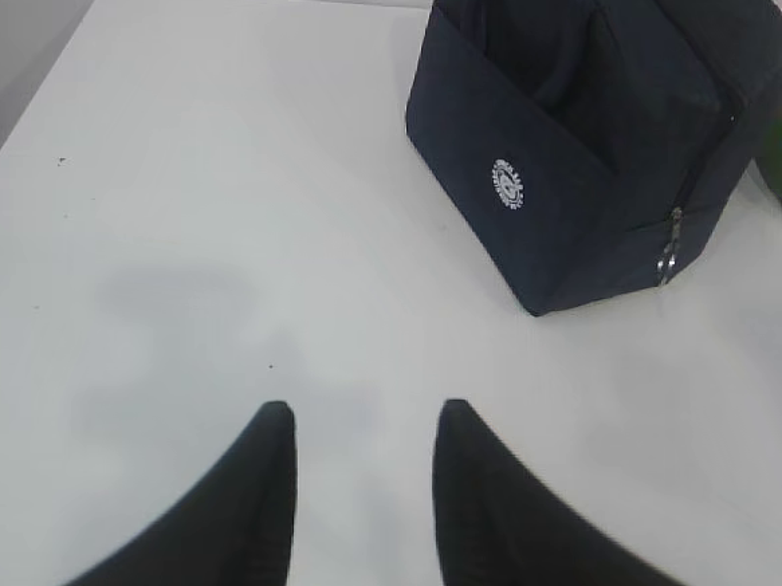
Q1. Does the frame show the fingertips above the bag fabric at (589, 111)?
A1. no

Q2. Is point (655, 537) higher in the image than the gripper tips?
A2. no

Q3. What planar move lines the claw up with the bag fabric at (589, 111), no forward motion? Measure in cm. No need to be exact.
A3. right 10 cm / up 3 cm

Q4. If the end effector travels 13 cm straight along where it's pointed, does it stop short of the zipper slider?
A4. yes

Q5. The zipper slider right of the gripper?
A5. yes

